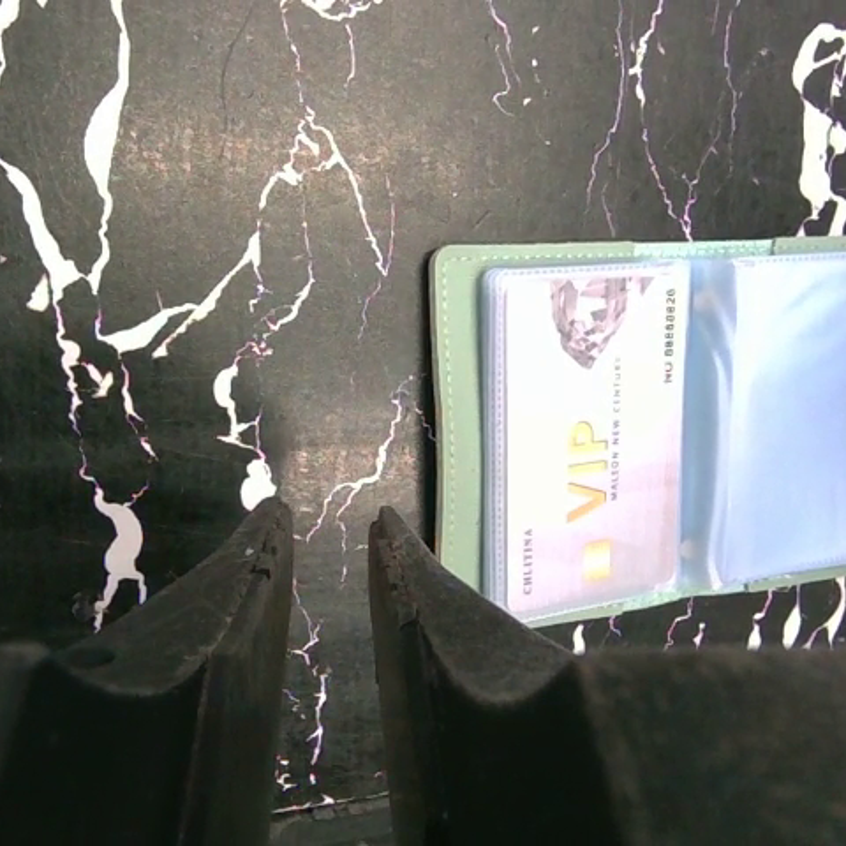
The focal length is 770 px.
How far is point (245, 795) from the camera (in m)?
0.094
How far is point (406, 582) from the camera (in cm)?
10.1
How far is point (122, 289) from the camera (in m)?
0.170
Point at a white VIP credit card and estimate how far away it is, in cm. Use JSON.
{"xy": [584, 325], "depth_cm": 19.2}
